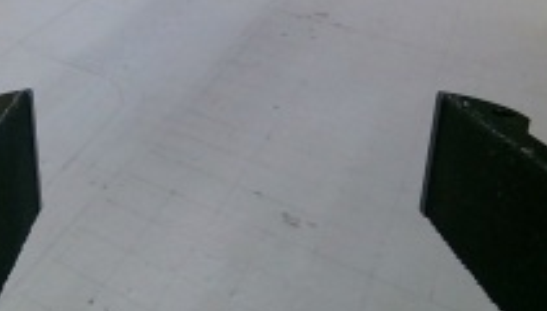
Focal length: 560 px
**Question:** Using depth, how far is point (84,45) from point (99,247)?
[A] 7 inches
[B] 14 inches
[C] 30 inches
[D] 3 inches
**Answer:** [A] 7 inches

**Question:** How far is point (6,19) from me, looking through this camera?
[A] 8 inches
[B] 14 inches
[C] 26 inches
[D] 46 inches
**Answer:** [B] 14 inches

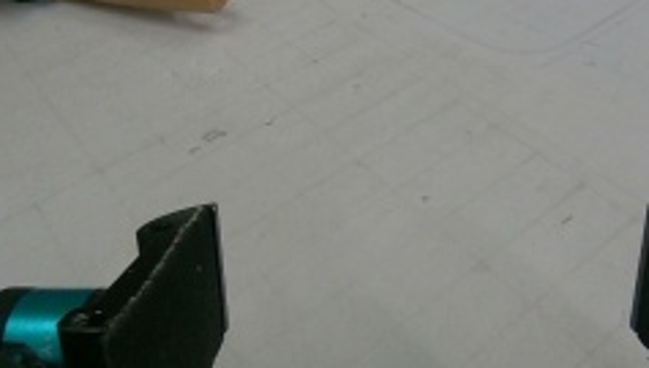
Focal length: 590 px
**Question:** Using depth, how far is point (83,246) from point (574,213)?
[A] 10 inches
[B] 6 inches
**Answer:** [B] 6 inches

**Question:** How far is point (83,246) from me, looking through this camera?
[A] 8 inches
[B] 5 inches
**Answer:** [A] 8 inches

